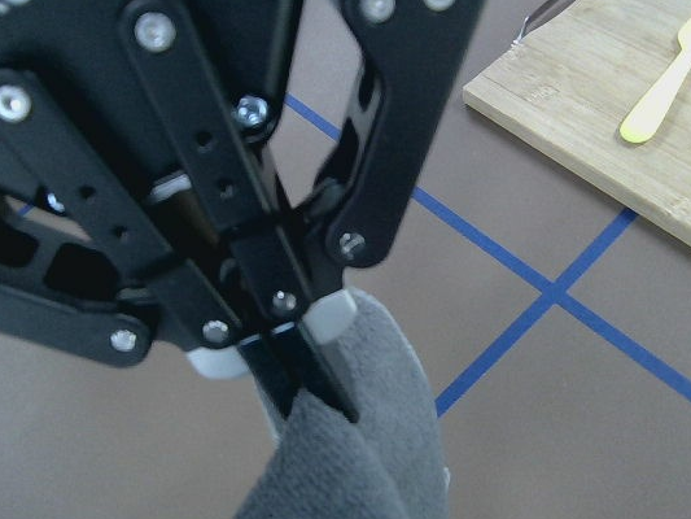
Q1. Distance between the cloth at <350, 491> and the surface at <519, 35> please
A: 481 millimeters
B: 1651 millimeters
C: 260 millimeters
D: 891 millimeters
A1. A

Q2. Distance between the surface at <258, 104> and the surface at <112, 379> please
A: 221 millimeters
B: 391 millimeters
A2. B

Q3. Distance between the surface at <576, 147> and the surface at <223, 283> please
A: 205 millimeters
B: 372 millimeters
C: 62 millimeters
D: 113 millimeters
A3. B

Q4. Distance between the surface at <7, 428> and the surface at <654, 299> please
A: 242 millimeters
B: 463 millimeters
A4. B

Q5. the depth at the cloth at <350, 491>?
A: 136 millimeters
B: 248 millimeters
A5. A

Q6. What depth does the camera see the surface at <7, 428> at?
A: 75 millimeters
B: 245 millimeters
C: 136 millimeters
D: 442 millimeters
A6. D

